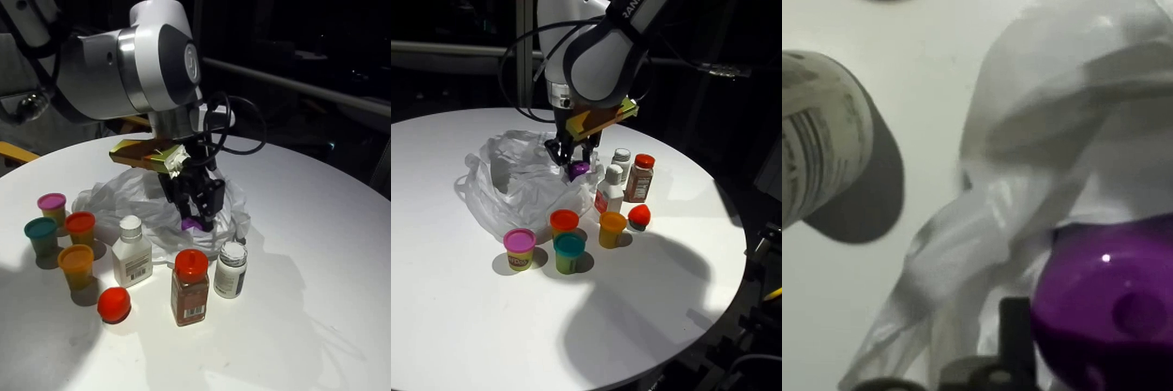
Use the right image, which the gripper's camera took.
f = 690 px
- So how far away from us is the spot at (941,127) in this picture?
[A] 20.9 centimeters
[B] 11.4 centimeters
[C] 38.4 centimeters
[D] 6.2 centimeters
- A
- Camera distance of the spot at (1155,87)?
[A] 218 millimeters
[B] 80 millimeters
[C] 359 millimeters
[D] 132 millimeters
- D
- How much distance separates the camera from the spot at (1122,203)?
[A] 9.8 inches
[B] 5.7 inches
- B
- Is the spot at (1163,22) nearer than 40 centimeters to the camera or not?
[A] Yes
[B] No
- A
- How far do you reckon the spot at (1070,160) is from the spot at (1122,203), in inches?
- 0.6 inches.
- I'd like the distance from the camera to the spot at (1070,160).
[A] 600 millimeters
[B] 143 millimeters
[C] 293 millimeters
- B
